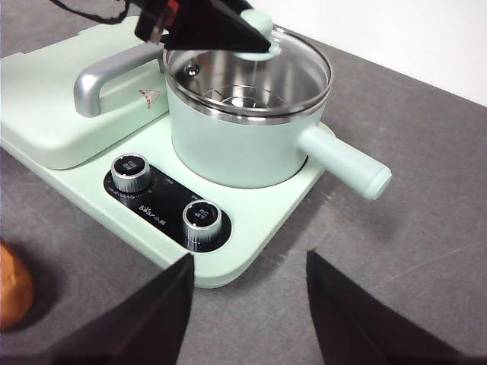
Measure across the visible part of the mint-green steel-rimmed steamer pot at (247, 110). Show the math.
True size: about 15.0 cm
Edge pixels: (190, 169), (329, 91)
Size in pixels = sqrt((329 - 190)^2 + (169 - 91)^2) = 159 px
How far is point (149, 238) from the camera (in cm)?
28.7
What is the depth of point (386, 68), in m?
0.653
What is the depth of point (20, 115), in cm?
32.5
